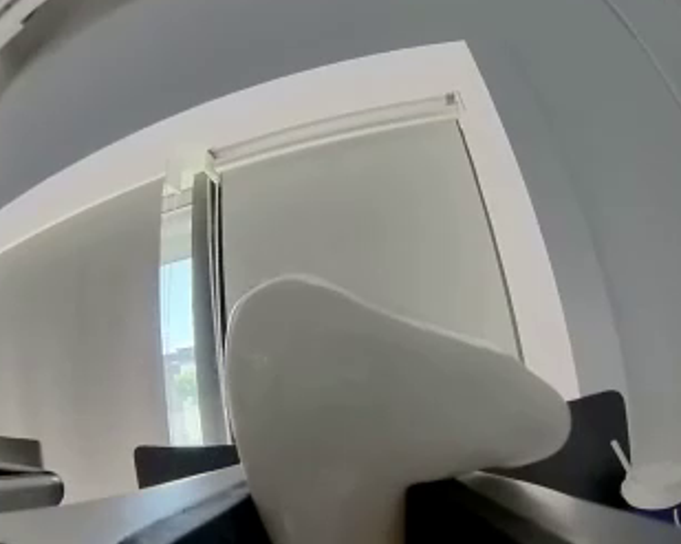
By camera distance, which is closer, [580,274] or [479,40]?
[580,274]

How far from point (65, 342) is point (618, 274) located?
4.677ft

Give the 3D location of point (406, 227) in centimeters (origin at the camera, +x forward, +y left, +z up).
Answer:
(79.9, -16.1, 10.8)

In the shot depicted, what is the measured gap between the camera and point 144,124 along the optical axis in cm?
81.2

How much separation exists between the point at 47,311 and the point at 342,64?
117.2cm

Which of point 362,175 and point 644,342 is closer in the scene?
point 644,342

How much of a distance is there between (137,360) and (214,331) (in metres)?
0.22

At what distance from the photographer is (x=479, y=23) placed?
698 millimetres

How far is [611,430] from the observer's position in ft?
1.15

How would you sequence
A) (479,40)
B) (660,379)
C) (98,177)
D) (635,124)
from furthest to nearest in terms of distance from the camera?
(98,177), (479,40), (635,124), (660,379)

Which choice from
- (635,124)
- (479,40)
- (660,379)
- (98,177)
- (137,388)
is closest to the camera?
(660,379)

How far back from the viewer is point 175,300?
87.0 centimetres

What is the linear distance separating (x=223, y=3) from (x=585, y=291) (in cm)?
131.6

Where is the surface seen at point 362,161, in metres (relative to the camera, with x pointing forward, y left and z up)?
(0.865, -0.057, 0.294)

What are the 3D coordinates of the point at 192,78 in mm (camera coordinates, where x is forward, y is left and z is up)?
(824, 413, 542)

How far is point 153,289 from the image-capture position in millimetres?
832

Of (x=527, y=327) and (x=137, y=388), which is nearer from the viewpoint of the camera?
(x=527, y=327)

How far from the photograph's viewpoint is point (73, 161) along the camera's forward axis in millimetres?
850

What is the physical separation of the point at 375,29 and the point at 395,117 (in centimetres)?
23.7

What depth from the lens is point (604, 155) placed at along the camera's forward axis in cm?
55.7

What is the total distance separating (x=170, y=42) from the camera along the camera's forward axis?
915 millimetres

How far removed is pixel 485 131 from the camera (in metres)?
0.69

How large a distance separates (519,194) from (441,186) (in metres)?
0.25
